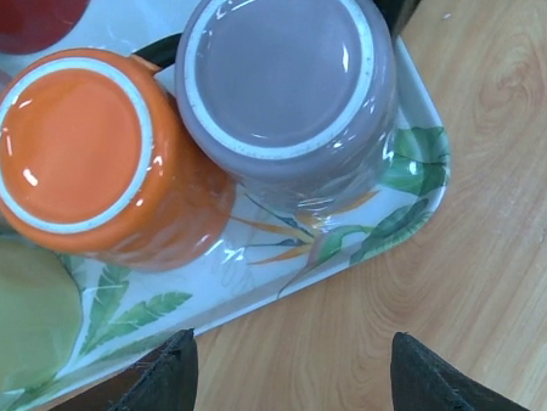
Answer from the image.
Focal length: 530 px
1. How far off is the red mug from the hand's fingertips?
The red mug is 24.9cm away.
